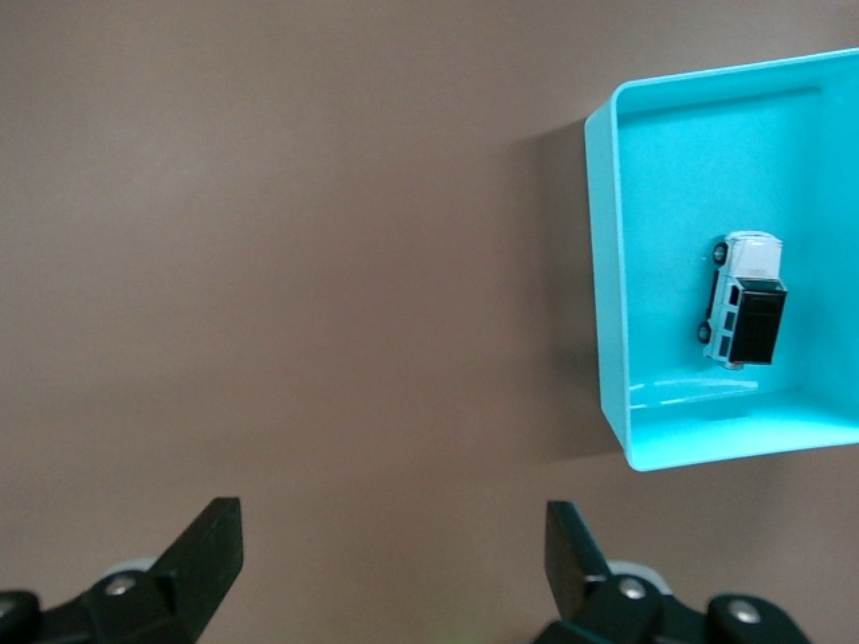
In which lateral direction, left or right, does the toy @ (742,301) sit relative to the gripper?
right
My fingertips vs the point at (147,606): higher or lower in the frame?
higher
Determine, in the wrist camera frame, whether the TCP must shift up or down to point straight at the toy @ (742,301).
up
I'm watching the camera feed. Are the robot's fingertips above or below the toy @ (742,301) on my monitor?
below
